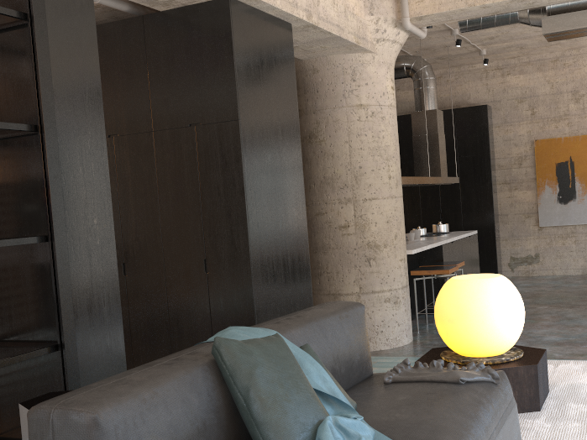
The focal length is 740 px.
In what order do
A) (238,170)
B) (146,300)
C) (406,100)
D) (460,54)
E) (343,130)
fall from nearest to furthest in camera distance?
(238,170) < (146,300) < (343,130) < (460,54) < (406,100)

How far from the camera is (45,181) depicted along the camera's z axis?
3.48 metres

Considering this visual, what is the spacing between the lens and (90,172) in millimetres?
3714

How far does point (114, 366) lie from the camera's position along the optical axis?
378 centimetres

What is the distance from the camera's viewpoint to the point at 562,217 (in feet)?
41.5

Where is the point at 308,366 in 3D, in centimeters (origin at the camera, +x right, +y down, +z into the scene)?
(5, 47, 236)

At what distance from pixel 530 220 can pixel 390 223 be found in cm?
610

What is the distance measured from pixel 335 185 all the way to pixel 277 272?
221cm

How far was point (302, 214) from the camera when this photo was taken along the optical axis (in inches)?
238

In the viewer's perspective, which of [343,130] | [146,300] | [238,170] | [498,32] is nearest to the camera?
[238,170]

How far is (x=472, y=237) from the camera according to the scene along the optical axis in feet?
36.5

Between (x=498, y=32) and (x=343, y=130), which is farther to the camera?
(x=498, y=32)

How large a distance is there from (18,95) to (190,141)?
73.3 inches

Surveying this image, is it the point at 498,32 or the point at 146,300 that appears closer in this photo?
the point at 146,300

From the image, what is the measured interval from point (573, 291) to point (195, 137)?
729cm

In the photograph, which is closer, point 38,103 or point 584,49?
point 38,103

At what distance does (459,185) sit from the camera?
42.7ft

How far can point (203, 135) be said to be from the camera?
5334 mm

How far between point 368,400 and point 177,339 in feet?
10.2

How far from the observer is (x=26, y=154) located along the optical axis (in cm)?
361

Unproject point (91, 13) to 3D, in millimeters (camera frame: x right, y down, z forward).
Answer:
(-1019, -1041, 3800)

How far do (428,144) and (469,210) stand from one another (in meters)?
2.55

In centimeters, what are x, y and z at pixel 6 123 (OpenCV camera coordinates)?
(-126, -43, 332)
